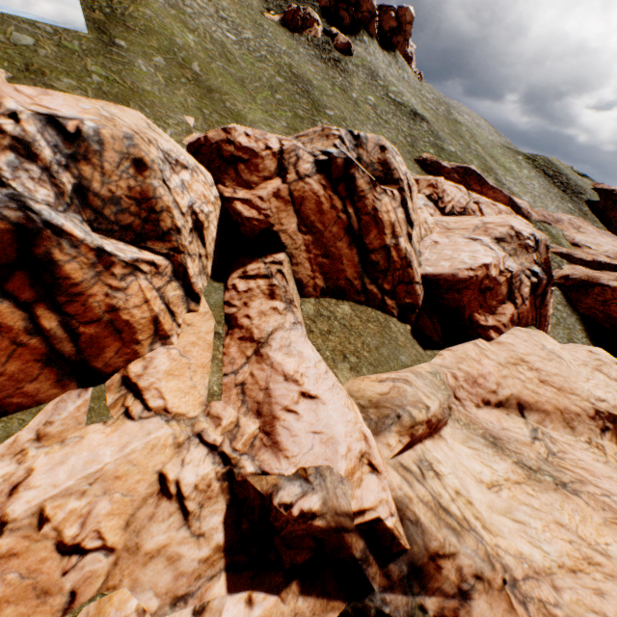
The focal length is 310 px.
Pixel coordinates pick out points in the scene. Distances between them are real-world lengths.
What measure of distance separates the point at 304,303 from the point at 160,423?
9545 millimetres

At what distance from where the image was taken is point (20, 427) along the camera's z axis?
9.64 m

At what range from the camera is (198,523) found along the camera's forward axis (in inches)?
382

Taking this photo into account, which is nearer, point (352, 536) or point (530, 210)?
point (352, 536)

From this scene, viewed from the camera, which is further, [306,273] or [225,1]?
[225,1]

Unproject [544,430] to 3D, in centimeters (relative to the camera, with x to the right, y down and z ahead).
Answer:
(1322, 684, 1730)

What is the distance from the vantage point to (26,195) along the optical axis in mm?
8836

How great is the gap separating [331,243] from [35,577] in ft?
56.1

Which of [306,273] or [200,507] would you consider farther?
[306,273]

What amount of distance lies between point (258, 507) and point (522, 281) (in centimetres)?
2303

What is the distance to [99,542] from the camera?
846cm

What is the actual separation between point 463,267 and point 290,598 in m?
19.3

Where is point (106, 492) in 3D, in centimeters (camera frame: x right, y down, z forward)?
(-586, 533, 895)

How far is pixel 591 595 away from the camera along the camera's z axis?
10133 mm

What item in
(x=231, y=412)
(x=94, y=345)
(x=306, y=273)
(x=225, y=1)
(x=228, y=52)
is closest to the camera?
(x=94, y=345)

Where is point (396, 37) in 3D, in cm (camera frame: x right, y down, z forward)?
(1713, -5270, 5991)

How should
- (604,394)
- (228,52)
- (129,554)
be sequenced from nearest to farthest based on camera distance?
(129,554)
(604,394)
(228,52)

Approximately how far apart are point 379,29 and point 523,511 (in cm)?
7606

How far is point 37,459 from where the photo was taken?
29.7 feet

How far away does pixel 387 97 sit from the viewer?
48.2 metres

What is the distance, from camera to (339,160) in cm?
1838

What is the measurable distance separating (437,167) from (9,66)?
41356 millimetres

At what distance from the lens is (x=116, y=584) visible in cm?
848
